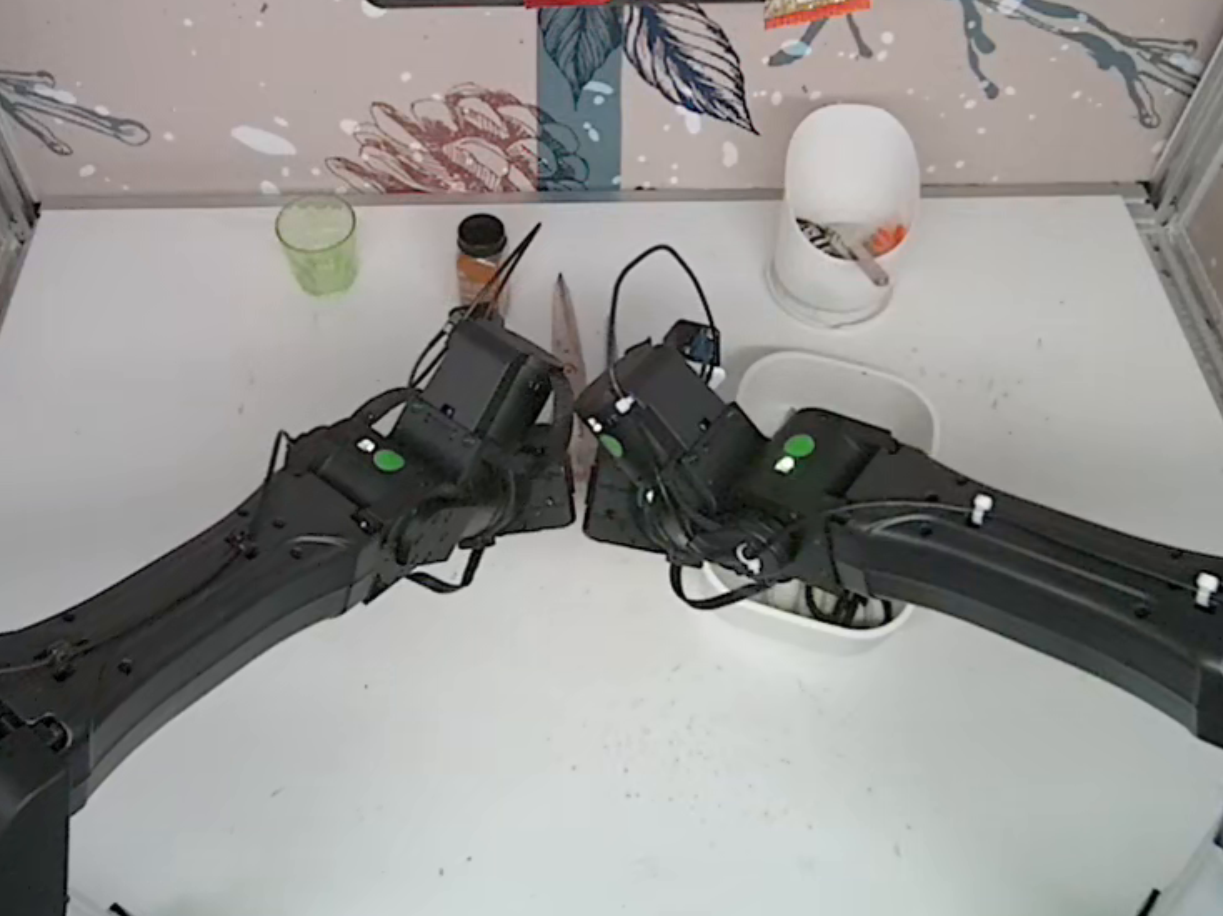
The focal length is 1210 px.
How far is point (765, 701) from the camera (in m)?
0.899
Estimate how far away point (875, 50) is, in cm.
117.9
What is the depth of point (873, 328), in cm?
111.2
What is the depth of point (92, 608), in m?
0.500
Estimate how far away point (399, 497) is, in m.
0.592
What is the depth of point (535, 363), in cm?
65.9
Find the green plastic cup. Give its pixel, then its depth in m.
(320, 235), 1.134 m
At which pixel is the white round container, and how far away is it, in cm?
(855, 165), 107.4 cm
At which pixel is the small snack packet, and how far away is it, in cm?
(782, 2), 91.0 cm
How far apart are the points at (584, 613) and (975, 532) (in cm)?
46.5
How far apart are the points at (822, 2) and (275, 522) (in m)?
0.592
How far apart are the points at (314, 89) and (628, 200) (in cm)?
34.4
